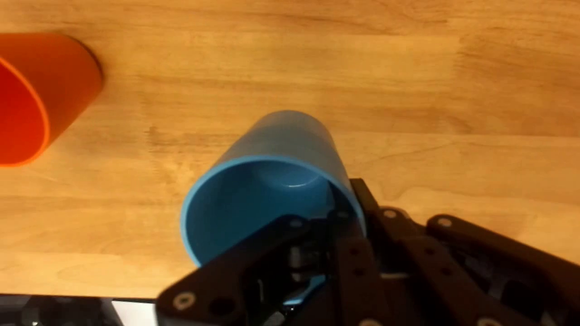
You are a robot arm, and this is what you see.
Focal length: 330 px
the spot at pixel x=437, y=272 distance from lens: 9 centimeters
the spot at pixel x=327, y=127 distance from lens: 28 centimeters
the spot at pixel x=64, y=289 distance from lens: 40 centimeters
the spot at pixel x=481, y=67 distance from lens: 25 centimeters
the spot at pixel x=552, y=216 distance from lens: 32 centimeters
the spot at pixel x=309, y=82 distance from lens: 26 centimeters
